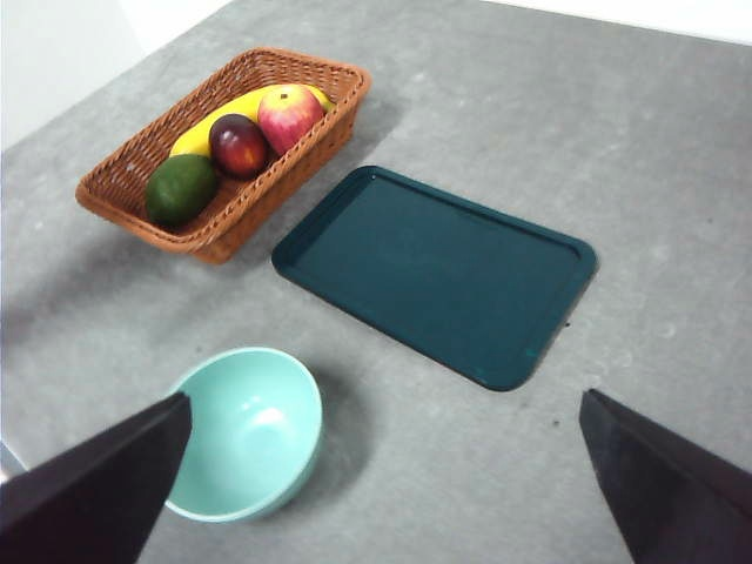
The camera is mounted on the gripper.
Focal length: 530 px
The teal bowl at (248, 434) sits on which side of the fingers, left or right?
Left.

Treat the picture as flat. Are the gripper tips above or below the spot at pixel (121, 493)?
Above.

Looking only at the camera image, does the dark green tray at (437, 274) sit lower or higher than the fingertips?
Higher.

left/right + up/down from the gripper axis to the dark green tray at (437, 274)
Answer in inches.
Right by 1.8 in, then down by 3.7 in.

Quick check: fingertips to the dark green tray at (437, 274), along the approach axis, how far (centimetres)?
33.6 cm.

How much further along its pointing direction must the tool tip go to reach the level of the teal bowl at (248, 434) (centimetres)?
22.7 cm.

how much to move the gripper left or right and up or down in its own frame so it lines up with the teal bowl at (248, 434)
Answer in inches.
Left by 4.1 in, then down by 7.1 in.

